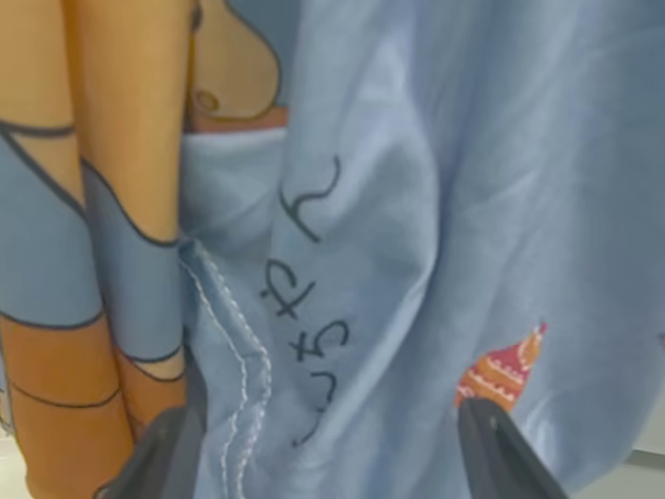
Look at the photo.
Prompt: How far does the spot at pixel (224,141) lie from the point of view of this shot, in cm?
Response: ~10.3 cm

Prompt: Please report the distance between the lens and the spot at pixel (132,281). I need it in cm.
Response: ~10.8 cm

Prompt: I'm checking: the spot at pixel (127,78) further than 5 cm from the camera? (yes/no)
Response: yes

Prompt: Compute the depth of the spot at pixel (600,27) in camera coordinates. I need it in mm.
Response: ~98 mm

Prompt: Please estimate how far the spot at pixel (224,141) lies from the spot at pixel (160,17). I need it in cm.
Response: ~2.0 cm

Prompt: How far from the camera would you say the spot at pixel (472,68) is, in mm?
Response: ~96 mm

